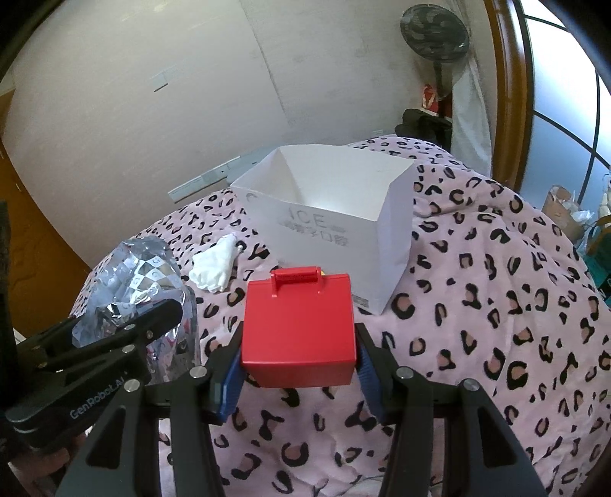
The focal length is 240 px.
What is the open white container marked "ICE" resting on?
A pink, animal-print cloth
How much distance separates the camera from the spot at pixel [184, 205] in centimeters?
Approximately 133.4 centimeters.
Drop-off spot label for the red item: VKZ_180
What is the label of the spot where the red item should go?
The red item should go to the spot labelled VKZ_180.
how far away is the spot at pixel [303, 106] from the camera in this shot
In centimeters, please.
Close to 105.3 centimeters.
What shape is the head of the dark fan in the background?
The fan's head is round.
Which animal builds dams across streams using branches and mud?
The beaver
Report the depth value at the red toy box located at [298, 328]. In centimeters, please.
9.6 centimeters, roughly.
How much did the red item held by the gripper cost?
Can't tell from the photo
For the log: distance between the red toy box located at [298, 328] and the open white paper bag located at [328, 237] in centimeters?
Just about 14.1 centimeters.
